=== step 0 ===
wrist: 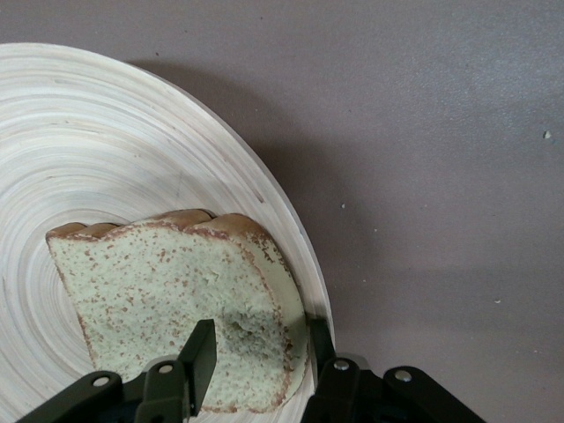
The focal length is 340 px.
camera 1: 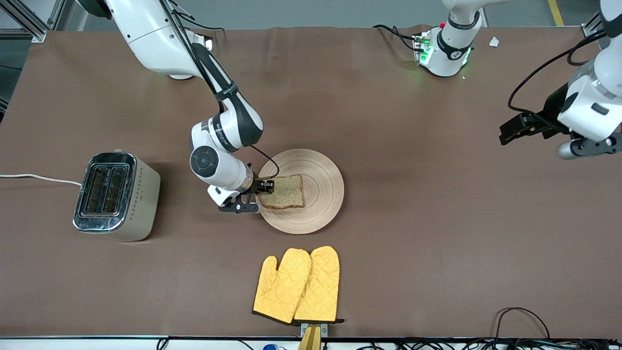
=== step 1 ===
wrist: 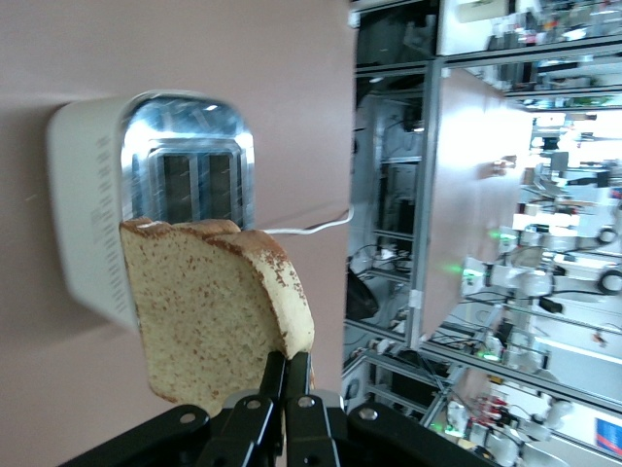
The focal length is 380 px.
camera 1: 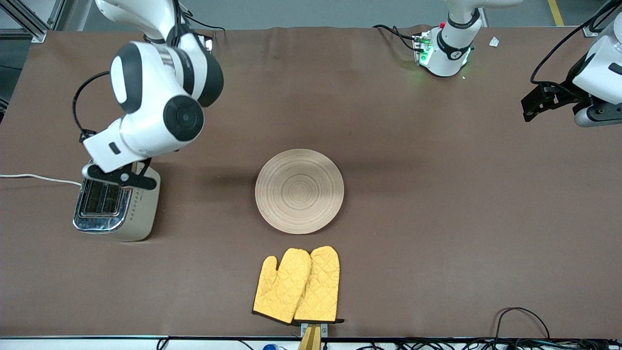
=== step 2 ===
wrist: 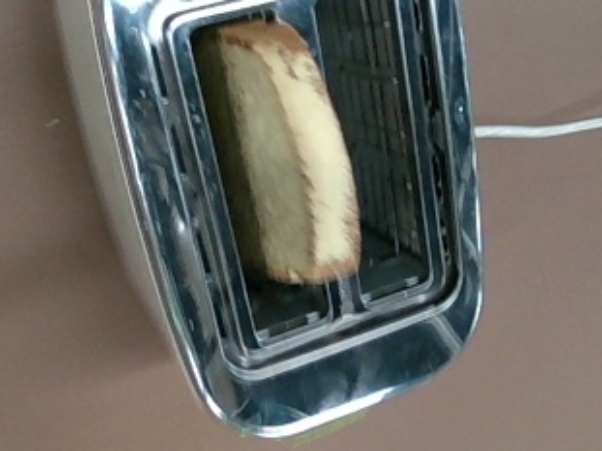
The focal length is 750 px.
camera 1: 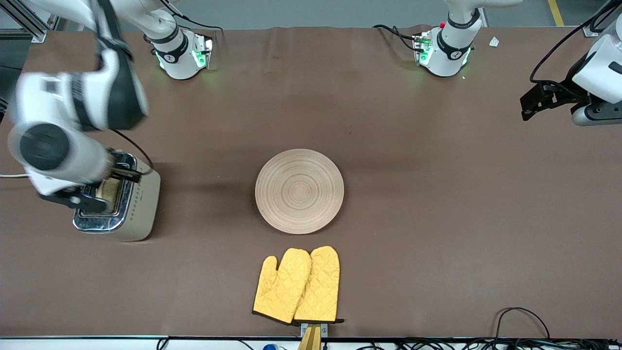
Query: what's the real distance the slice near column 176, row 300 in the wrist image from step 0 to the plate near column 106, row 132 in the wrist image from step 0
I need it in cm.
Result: 9.1 cm
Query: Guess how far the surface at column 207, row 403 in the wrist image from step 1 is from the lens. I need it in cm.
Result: 19.6 cm
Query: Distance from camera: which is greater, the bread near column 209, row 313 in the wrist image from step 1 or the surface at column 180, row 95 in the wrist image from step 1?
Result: the surface at column 180, row 95 in the wrist image from step 1
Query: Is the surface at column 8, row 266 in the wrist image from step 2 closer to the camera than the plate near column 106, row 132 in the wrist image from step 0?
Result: no
